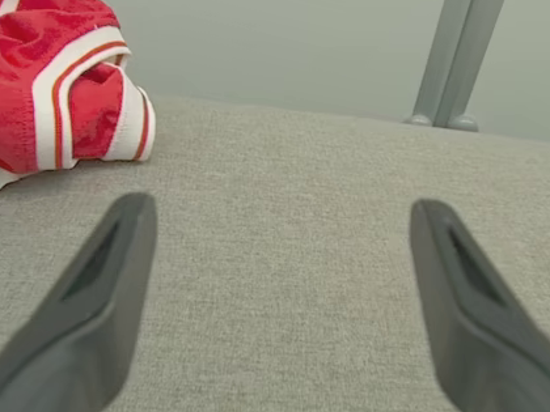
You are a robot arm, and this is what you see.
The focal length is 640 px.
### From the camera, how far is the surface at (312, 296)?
About 276 mm.

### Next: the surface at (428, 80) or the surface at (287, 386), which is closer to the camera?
The surface at (287, 386).

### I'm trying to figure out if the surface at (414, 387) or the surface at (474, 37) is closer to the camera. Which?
The surface at (414, 387).

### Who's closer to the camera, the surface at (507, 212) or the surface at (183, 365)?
The surface at (183, 365).

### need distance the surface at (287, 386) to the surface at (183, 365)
About 39 mm.

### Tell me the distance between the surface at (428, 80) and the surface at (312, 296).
About 521 mm.

